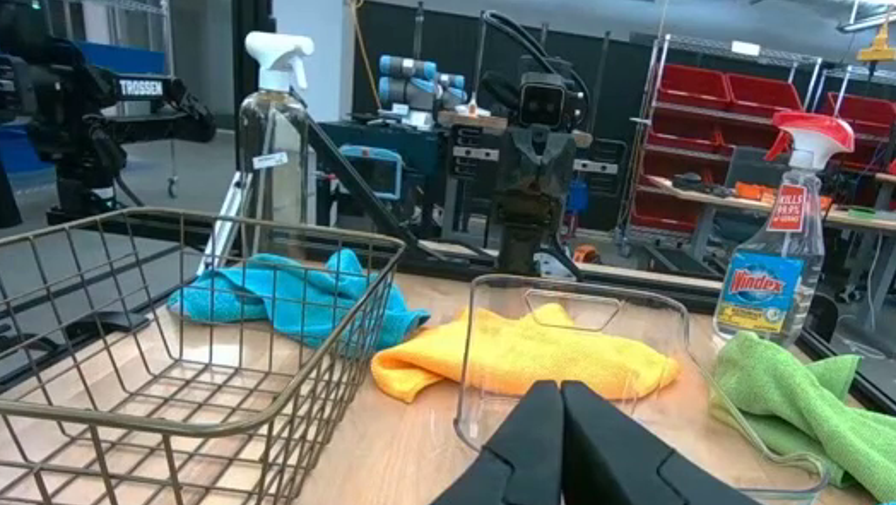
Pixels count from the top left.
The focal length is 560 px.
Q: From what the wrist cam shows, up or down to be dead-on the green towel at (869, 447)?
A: Down.
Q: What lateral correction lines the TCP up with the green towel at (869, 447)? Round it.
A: Right: 10 inches.
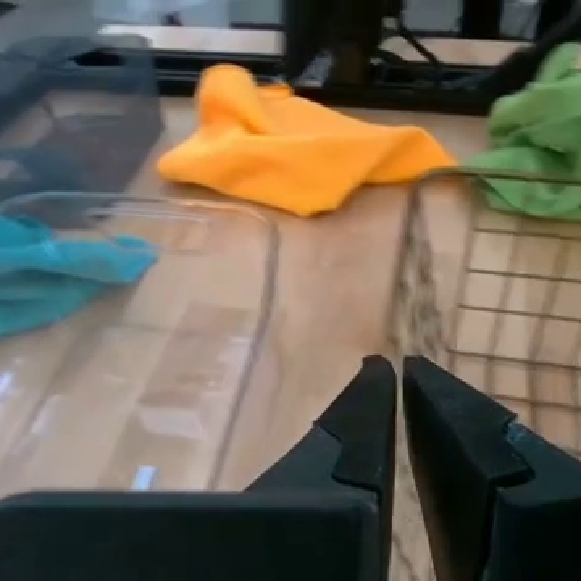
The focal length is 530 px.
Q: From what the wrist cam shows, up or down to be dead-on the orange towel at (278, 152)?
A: Up.
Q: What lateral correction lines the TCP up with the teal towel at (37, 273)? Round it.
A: Left: 9 inches.
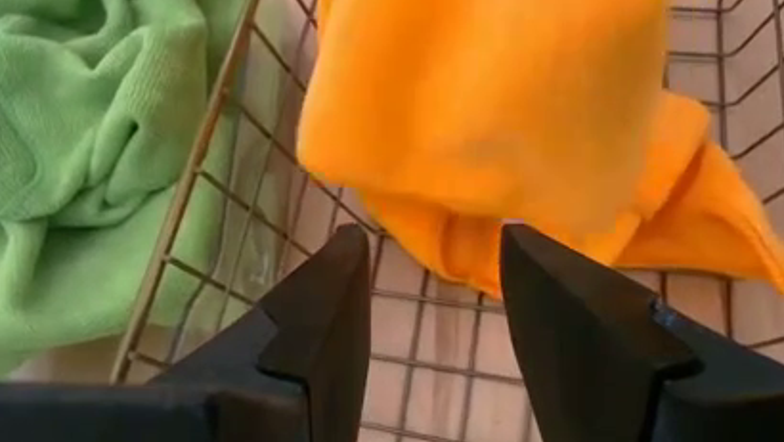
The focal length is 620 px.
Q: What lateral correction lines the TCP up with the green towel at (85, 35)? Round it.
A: Left: 6 inches.
